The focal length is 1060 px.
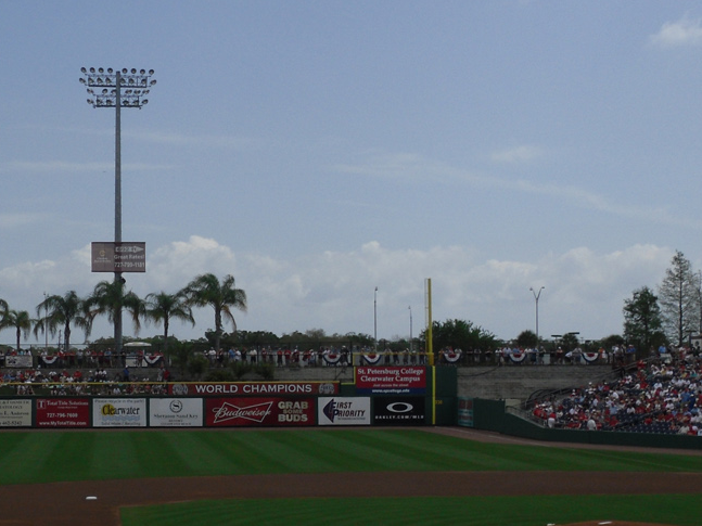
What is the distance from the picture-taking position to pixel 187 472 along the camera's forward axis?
130ft

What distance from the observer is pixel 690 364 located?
71.8 meters

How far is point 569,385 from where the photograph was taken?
260 feet

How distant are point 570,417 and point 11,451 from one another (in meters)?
33.9

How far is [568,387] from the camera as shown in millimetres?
78312

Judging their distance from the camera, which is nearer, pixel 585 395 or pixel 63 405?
pixel 63 405

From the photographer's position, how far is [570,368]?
264ft

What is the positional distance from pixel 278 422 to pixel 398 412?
760 cm

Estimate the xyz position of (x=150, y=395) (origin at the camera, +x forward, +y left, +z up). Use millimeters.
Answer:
(59807, 11530, -7646)

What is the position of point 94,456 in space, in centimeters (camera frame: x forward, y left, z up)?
(4456, 1106, -838)

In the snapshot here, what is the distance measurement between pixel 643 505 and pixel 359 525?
934cm

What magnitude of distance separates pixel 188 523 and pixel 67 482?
986 centimetres

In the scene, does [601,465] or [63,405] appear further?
[63,405]

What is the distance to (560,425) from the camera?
2502 inches

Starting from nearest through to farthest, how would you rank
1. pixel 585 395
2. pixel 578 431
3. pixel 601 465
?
pixel 601 465, pixel 578 431, pixel 585 395

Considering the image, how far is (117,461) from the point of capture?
42798mm

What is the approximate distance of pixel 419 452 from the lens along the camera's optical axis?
48650 mm

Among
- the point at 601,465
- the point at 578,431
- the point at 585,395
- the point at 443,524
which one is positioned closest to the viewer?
the point at 443,524

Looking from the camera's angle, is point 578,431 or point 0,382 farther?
point 0,382

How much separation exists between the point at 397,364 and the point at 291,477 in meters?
35.9

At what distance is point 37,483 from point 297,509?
10.7m

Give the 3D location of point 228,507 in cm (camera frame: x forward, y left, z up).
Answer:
(3096, 363, -728)

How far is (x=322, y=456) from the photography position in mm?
46365
